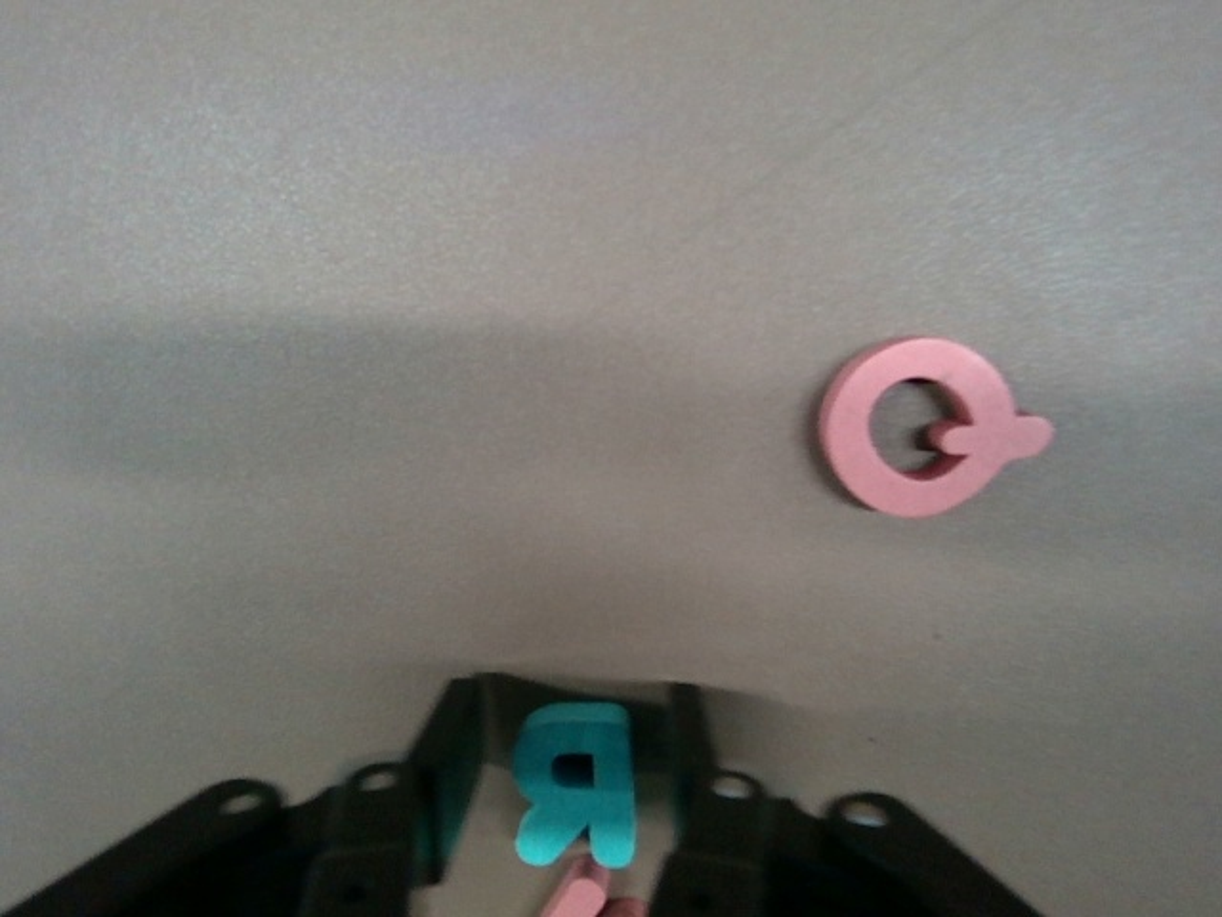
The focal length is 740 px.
The real width of the teal letter near x=569, y=755 is roughly 0.9in.
The distance from the camera to the teal letter near x=569, y=755 is 5.9in.
